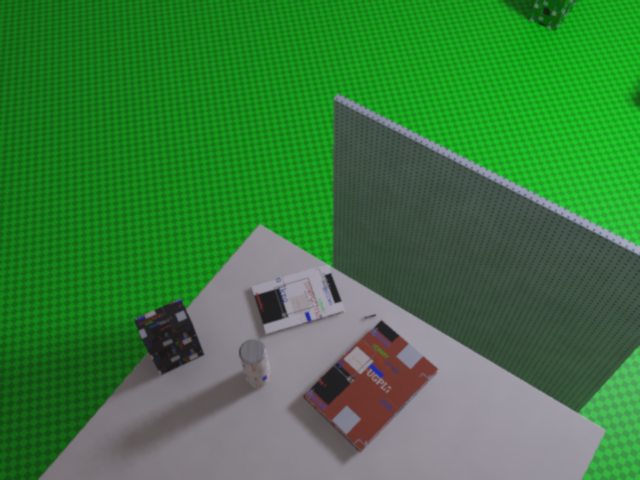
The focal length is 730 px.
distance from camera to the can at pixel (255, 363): 140 cm.
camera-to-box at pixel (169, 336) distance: 141 cm.
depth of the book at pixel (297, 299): 161 cm.
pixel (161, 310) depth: 142 cm.
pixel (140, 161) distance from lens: 290 cm.
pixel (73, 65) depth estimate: 317 cm.
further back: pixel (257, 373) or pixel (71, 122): Pixel (71, 122).
